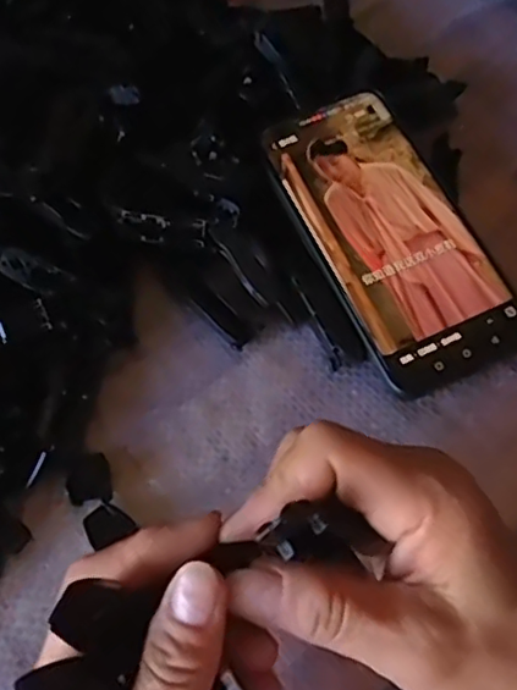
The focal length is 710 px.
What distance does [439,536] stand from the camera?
0.676ft

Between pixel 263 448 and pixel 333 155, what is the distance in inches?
6.18

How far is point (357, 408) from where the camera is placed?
33.6cm

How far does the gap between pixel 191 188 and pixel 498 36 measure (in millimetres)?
245

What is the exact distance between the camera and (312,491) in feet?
0.684

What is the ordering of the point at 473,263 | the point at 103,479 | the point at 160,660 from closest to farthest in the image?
the point at 160,660 → the point at 103,479 → the point at 473,263

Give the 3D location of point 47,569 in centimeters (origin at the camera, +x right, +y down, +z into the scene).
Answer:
(-8.9, 9.5, 30.1)

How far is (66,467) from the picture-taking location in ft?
1.043

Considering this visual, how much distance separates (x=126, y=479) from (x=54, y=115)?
0.185 meters

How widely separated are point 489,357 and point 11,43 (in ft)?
0.995

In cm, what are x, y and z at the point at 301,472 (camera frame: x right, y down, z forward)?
(1.2, 3.7, 20.8)

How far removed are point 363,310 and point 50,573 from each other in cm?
18.3

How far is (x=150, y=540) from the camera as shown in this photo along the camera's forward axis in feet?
0.694

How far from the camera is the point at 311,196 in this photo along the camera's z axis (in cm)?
36.1

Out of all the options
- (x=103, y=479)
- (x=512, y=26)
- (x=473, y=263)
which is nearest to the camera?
(x=103, y=479)

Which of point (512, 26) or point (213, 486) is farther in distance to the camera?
point (512, 26)

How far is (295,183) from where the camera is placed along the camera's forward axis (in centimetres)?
36.3

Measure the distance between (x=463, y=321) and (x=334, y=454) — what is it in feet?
0.525

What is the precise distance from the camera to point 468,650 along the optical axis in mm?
203

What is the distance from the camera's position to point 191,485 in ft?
1.037

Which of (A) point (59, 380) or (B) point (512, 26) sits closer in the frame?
(A) point (59, 380)

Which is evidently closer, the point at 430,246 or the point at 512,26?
the point at 430,246

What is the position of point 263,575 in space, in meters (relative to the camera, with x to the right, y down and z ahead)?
(0.001, 0.065, 0.205)
